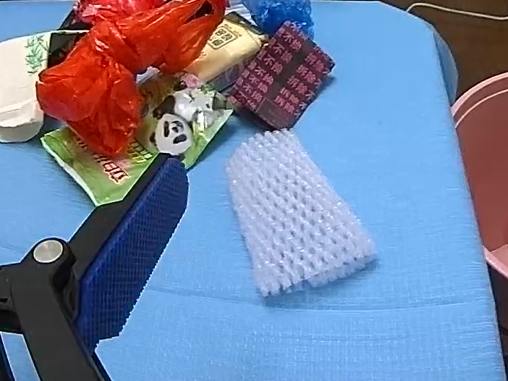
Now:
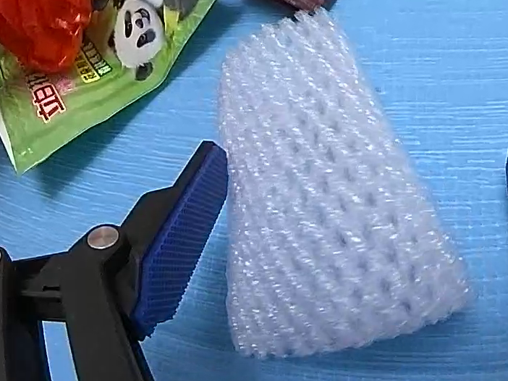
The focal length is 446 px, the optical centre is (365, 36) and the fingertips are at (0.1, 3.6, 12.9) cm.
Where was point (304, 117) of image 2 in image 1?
[279, 189]
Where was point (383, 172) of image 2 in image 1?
[326, 216]
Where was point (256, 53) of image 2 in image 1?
[249, 152]
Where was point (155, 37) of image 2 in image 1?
[186, 139]
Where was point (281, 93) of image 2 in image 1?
[265, 176]
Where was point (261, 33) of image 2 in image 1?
[251, 141]
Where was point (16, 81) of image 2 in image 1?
[80, 156]
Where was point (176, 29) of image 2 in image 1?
[201, 135]
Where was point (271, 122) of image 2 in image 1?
[261, 191]
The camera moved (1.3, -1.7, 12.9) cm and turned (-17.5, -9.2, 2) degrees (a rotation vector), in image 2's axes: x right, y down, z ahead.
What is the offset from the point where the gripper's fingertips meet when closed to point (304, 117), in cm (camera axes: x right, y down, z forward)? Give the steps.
Same point in image 1: (279, 189)
Lens distortion: too large to triangulate
Estimated depth ≈ 12.7 cm
Right of the camera = (x − centre x) × depth / focal length = (304 − 365) × 12.7 / 446 = -1.7 cm
Down from the camera = (y − centre y) × depth / focal length = (117 − 36) × 12.7 / 446 = 2.3 cm
From the fingertips = (right, down, depth) − fingertips = (-1.7, 2.3, 12.7) − (0.1, 3.6, 12.9) = (-1.8, -1.3, -0.2) cm
Between the fingers? maybe
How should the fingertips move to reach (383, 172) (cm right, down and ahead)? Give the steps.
Same point in image 1: (326, 216)
Lens distortion: too large to triangulate
Estimated depth ≈ 11.3 cm
Right of the camera ≈ 0.5 cm
Down from the camera ≈ 3.6 cm
From the fingertips = (right, down, depth) − fingertips = (0.5, 3.6, 11.3) − (0.1, 3.6, 12.9) = (0.4, 0.0, -1.6) cm
Between the fingers? yes
